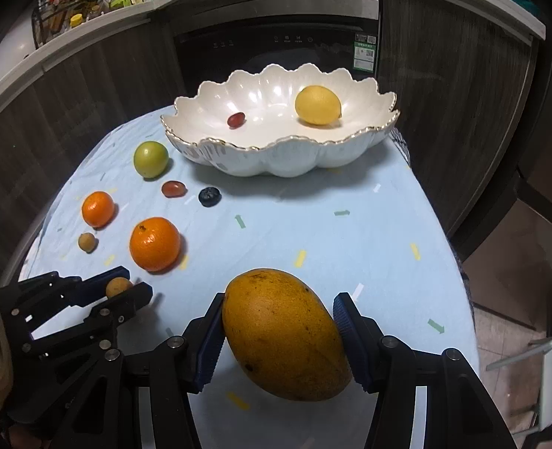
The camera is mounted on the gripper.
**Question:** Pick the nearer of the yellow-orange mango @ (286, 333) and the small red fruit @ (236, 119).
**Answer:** the yellow-orange mango

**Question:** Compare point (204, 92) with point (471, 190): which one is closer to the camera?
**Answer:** point (204, 92)

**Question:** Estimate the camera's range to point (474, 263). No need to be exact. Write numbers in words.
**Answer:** forty-two centimetres

